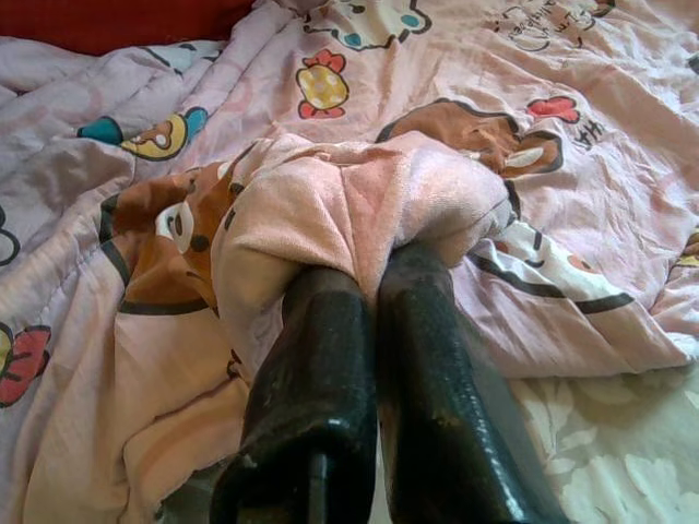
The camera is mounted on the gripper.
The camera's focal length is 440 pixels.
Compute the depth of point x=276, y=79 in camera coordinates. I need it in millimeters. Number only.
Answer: 538
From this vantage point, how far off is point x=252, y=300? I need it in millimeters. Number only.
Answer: 94
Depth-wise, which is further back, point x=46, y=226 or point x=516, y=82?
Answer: point x=516, y=82
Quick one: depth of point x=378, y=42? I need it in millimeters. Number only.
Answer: 604
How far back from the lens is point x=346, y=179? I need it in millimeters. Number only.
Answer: 97
